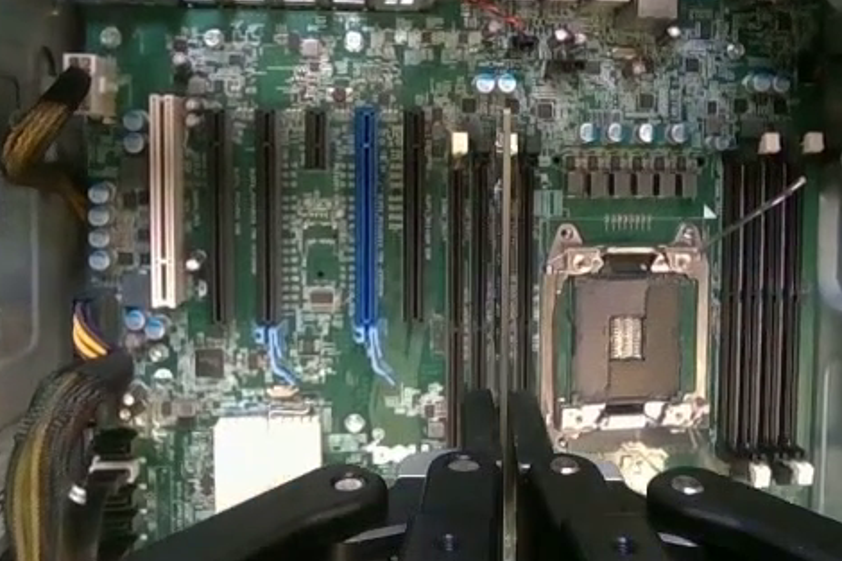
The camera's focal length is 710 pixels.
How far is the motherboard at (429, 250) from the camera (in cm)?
31.4
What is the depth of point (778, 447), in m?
0.323
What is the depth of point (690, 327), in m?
0.320
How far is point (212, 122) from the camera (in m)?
0.287
